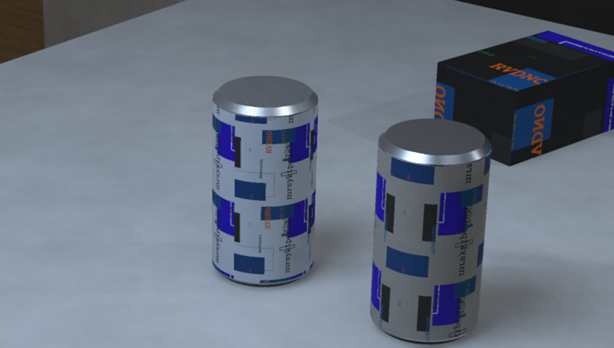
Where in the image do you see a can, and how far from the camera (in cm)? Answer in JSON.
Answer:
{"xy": [429, 230], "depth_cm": 89.2}

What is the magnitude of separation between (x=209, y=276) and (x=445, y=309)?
169mm

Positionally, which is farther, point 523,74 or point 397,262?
point 523,74

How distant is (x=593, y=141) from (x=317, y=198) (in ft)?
0.830

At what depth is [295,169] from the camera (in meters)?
0.959

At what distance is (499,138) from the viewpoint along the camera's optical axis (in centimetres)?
118.1

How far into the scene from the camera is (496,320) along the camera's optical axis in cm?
95.6

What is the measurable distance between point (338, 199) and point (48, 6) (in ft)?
4.106

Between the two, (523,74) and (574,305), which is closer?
(574,305)

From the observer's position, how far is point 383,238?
0.912 m

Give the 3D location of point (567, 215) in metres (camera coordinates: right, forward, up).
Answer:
(0.185, 1.102, -0.030)

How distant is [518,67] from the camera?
3.953ft

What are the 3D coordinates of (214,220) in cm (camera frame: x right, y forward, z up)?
(-5.9, 98.9, -2.9)

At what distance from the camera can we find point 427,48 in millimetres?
1437

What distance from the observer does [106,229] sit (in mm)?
1061

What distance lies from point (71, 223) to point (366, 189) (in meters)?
0.217

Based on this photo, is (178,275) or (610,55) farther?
(610,55)

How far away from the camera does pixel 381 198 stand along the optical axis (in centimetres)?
90.5
